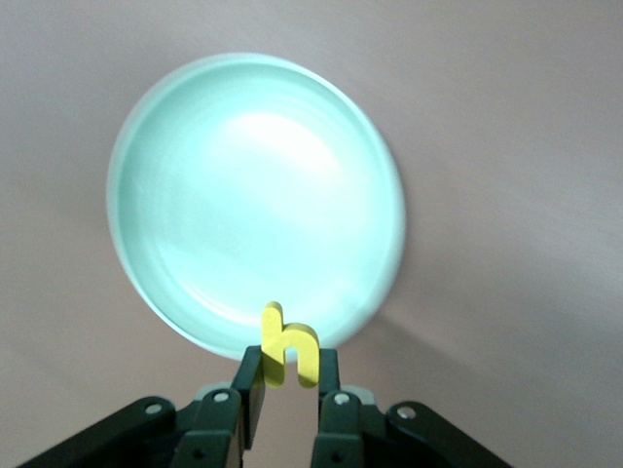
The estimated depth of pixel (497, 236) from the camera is 9.5 in.
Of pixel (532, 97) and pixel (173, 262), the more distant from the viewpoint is pixel (173, 262).
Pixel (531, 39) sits 8.6 in from the camera.
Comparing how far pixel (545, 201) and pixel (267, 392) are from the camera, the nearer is pixel (545, 201).
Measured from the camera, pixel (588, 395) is 9.8 in away.
